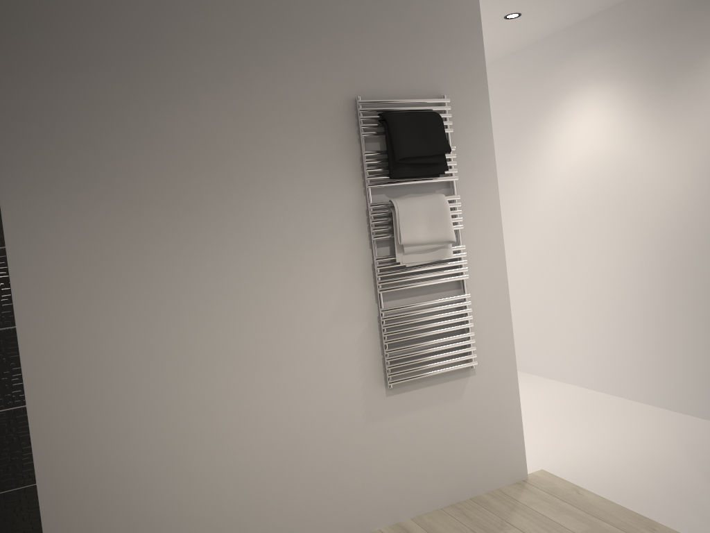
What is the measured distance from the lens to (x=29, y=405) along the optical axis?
7.09ft

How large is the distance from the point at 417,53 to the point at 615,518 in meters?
2.20

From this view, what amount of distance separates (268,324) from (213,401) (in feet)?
1.21

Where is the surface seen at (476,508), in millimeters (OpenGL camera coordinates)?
(556, -1197, -2810)

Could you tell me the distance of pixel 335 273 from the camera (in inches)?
104

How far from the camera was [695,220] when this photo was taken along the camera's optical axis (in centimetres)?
350

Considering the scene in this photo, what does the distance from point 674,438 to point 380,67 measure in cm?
254

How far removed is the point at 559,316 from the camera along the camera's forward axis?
4592 millimetres

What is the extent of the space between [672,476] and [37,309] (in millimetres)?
2872

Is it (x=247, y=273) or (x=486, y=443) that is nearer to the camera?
(x=247, y=273)

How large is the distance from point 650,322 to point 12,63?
12.0 ft

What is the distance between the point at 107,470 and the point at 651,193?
10.8 ft

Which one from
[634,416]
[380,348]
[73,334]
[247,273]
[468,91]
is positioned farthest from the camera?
[634,416]

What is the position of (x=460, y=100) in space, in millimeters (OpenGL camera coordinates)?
(500, 691, -2925)

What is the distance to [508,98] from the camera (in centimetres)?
483

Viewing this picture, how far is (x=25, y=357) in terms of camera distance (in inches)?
85.0

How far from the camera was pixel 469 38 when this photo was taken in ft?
9.68

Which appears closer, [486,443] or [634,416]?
[486,443]

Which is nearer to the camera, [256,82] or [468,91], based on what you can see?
[256,82]

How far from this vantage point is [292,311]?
8.42 ft

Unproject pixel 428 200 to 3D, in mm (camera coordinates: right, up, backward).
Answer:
(329, 204, -2760)

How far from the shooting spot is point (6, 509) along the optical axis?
6.97ft

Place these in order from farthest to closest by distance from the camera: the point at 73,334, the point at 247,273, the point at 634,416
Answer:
the point at 634,416, the point at 247,273, the point at 73,334
